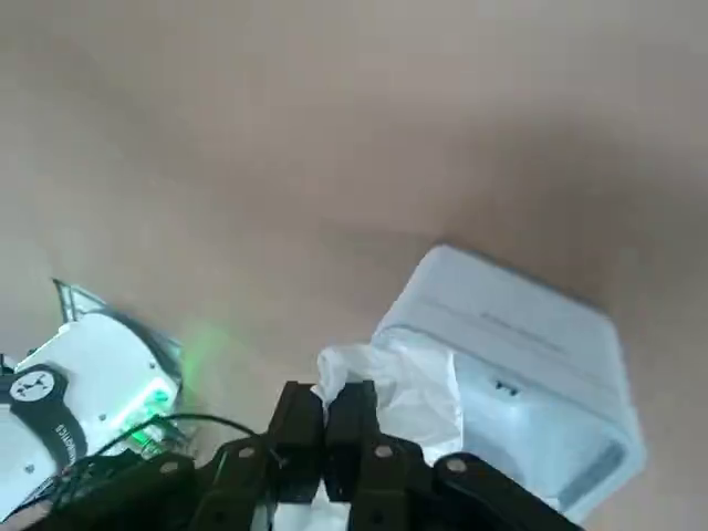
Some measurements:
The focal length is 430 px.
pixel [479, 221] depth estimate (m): 0.303
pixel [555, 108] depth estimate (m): 0.253
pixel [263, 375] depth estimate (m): 0.481
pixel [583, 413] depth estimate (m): 0.220
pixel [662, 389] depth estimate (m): 0.312
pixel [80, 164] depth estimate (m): 0.429
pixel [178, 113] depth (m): 0.355
